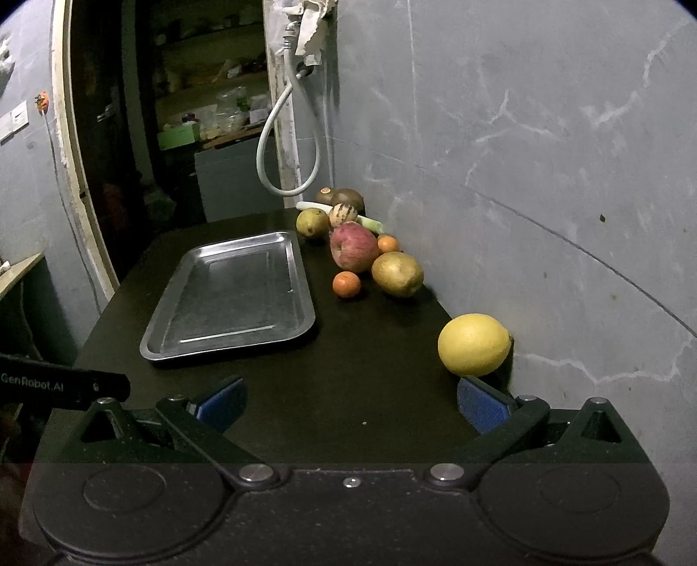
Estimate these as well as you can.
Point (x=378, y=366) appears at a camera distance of 30 cm.
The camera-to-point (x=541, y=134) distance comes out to 17 cm.
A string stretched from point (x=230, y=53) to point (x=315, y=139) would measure 155 cm.
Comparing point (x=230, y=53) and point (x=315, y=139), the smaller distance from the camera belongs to point (x=315, y=139).
